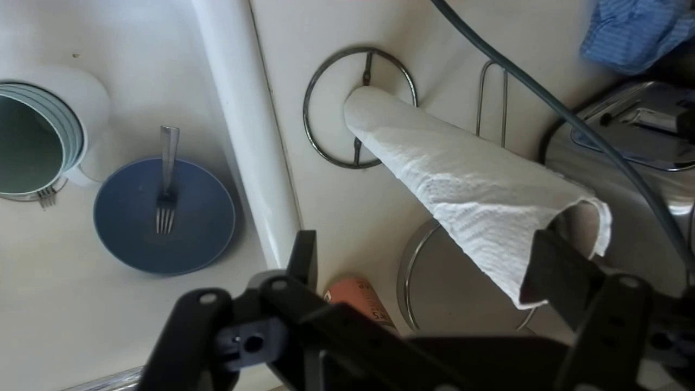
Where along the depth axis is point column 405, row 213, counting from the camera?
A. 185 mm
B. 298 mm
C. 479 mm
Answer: C
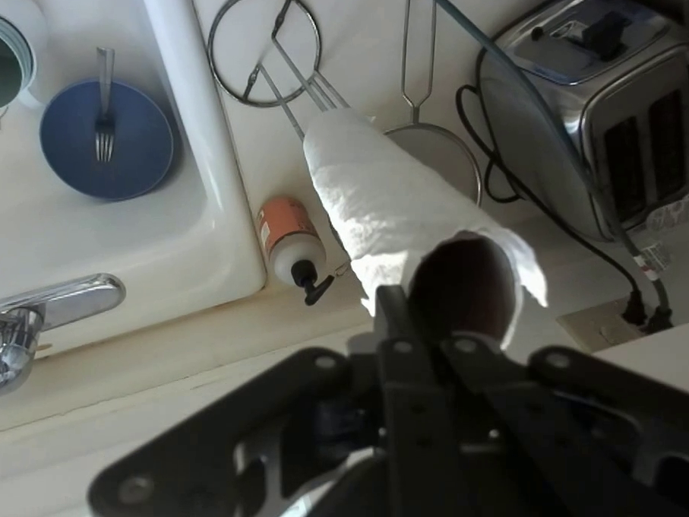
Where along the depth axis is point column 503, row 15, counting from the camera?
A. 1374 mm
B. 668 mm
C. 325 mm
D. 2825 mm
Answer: B
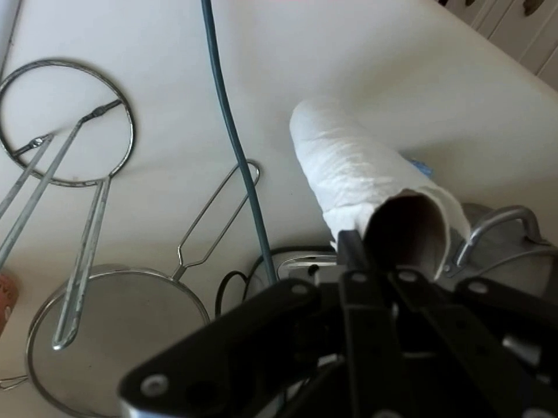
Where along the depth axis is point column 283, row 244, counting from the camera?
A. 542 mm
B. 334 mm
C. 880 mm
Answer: A
